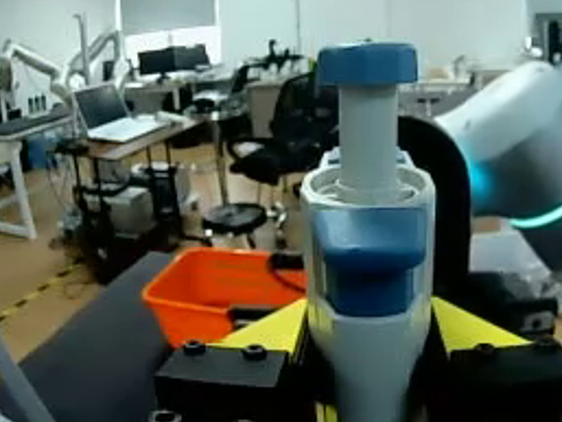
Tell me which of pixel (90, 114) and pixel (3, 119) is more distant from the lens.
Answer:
Pixel (3, 119) is the more distant one.
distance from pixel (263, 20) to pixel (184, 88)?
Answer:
That's roughly 126 cm.
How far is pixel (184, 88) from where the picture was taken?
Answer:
About 542 cm.
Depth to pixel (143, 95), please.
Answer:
Depth: 554 cm.
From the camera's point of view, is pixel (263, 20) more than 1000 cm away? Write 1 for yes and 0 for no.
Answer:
0
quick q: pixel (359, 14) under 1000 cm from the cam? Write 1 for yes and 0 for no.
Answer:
1
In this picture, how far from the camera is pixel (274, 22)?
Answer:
The camera is 522 cm from pixel (274, 22).
